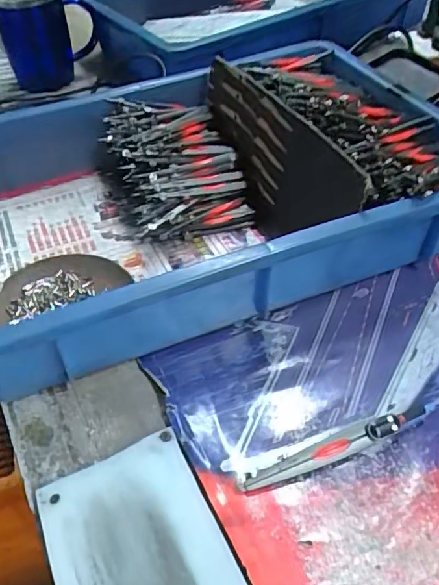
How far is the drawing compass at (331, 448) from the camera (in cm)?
32.1
